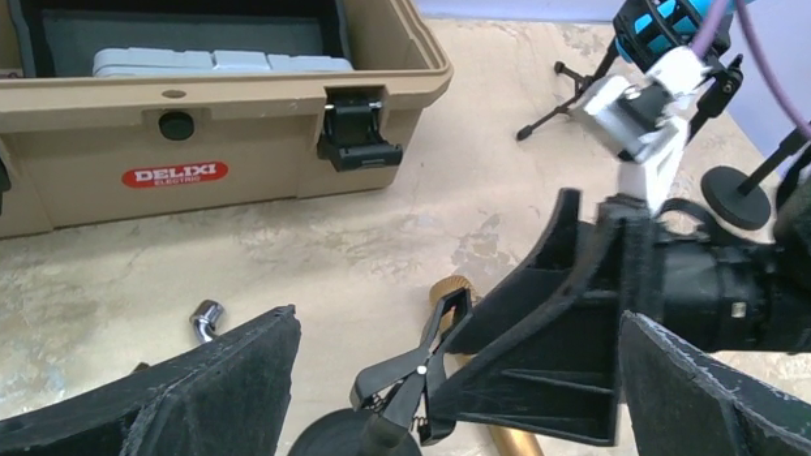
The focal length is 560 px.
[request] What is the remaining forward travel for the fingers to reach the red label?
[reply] About 269mm along the axis.
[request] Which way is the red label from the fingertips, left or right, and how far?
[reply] About 240mm to the left, I think.
